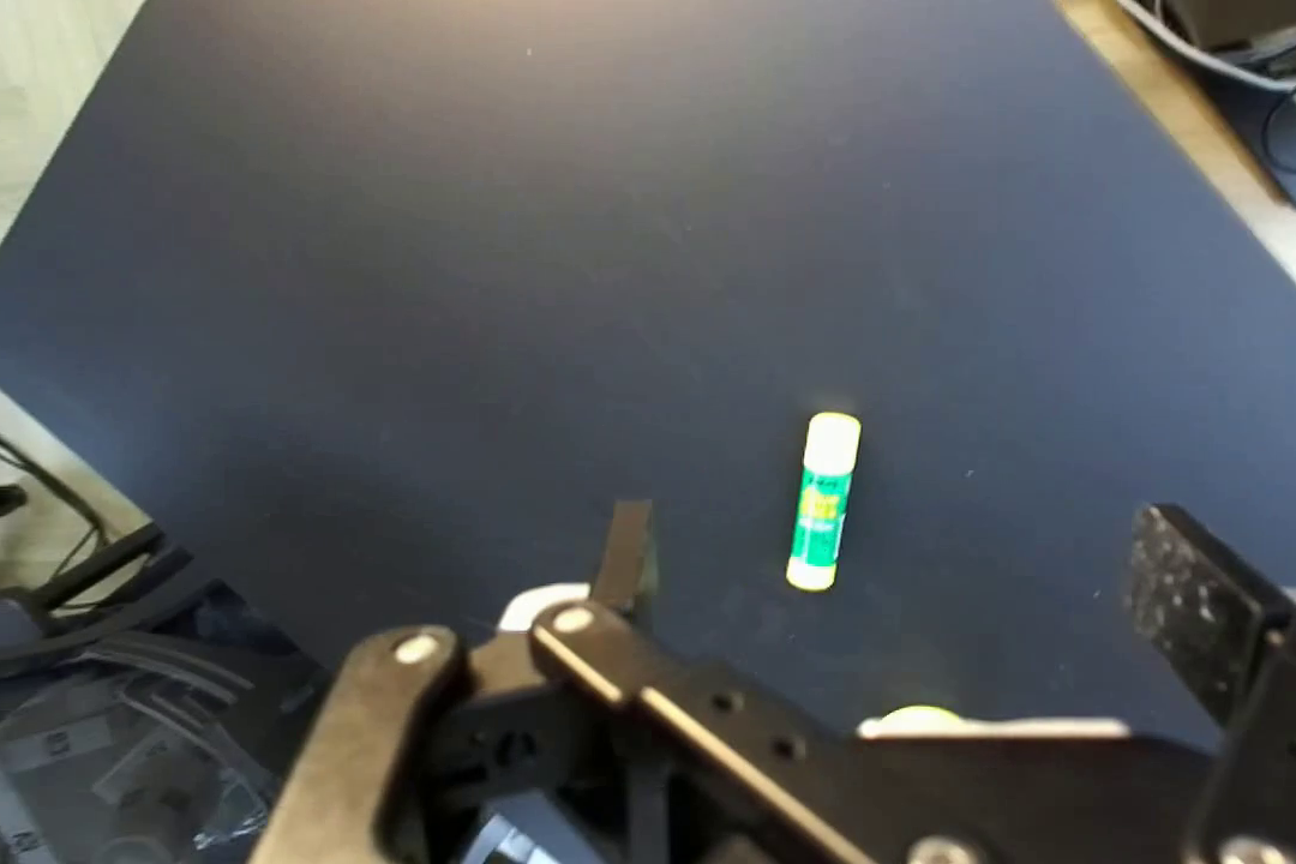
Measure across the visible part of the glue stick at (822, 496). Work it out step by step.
Real size ≈ 11.9 cm
Opposite edges: (806, 589), (837, 413)
Size in the image = √((837 − 806)² + (589 − 413)²) = 179 px
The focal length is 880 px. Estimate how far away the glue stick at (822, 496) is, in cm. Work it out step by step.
Depth = focal length × real size ÷ size in the image = 880 × 11.9 ÷ 179 = 58.5 cm
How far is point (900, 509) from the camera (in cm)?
58.7
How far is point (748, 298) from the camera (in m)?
0.56
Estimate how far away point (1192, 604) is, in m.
0.14
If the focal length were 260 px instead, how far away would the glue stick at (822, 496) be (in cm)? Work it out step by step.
Depth = focal length × real size ÷ size in the image = 260 × 11.9 ÷ 179 = 17.3 cm
